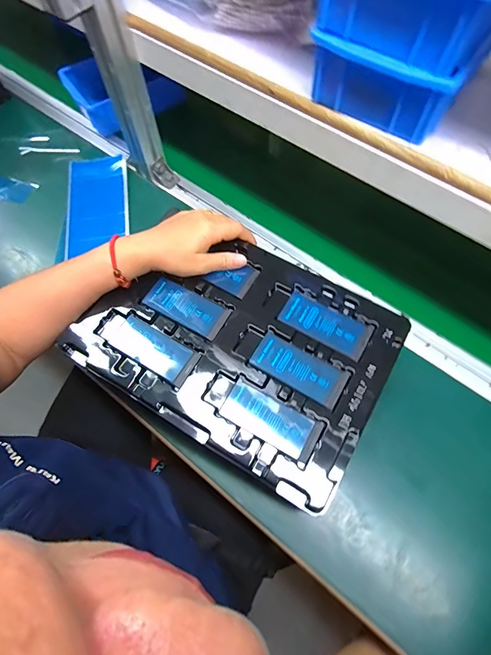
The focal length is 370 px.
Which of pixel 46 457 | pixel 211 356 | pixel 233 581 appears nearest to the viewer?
pixel 46 457

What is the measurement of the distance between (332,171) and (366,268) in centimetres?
26.9

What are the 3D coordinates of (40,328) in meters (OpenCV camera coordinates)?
(-0.232, 0.001, 0.416)

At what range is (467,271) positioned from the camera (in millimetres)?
857

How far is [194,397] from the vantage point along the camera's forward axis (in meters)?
0.388

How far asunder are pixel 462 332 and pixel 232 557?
2.265ft

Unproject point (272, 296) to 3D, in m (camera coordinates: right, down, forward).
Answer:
(0.032, -0.036, 0.433)

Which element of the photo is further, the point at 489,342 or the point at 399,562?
the point at 489,342

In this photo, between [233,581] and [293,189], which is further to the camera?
[293,189]

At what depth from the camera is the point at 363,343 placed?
15.96 inches

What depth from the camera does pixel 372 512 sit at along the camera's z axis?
427mm

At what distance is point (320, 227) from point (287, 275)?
2.116 feet

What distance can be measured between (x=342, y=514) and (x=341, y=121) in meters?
0.429

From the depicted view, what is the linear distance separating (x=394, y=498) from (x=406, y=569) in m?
0.070

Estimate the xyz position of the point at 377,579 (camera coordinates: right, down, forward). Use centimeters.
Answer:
(14.2, 27.1, 39.8)

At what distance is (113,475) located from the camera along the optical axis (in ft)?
1.191

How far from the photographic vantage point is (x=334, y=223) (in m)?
1.011

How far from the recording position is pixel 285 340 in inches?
16.22

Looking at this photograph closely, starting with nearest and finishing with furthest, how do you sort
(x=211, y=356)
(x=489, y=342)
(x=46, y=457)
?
(x=46, y=457) < (x=211, y=356) < (x=489, y=342)

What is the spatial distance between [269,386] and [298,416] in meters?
0.043

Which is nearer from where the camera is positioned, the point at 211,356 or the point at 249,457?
the point at 249,457

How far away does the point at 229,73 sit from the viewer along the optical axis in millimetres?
423

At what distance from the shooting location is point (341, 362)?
39.7cm
